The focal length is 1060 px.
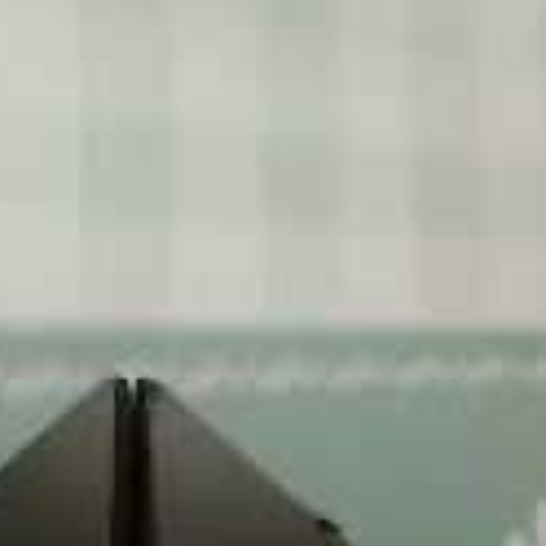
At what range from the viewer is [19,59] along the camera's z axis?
0.391 meters

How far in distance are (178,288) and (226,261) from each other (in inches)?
0.98

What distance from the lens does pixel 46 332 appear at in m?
0.387

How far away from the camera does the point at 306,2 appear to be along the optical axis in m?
0.462

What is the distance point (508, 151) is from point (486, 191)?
0.081 feet

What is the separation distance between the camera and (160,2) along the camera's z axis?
425 millimetres

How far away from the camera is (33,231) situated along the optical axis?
388mm

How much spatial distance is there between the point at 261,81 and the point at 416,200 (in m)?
0.091

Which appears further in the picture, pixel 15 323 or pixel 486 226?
pixel 486 226

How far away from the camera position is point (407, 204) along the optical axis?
0.480 meters

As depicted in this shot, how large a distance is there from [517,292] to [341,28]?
0.148 meters

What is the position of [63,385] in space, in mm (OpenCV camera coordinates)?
(-77, 42, 389)

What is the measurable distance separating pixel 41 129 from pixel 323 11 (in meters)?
0.145

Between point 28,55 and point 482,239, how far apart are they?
22.7cm

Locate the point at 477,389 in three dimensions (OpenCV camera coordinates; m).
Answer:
(0.091, 0.052, 0.489)

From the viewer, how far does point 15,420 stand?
377 millimetres

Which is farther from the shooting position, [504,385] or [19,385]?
[504,385]

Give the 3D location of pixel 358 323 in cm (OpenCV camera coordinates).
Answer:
(3.6, 2.2, 46.0)

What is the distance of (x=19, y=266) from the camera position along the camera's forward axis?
38.4 centimetres

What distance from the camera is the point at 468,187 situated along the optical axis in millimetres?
500
